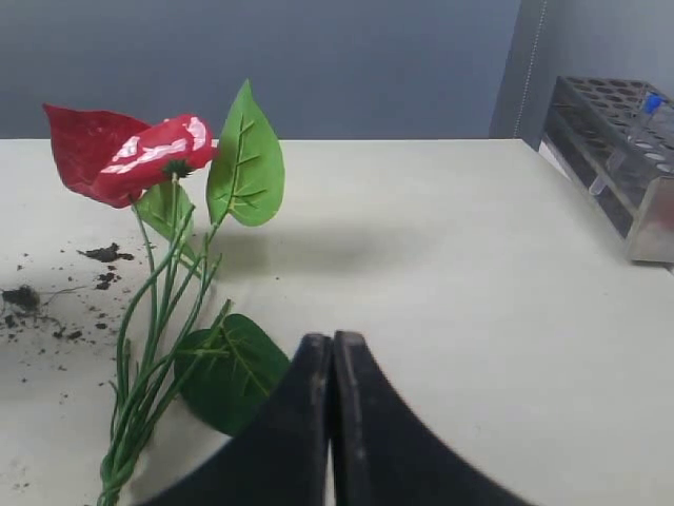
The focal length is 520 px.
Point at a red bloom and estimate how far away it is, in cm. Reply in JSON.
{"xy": [111, 155], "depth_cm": 45.0}
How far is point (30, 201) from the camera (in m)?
0.55
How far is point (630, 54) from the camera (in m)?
0.85
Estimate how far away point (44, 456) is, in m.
0.31
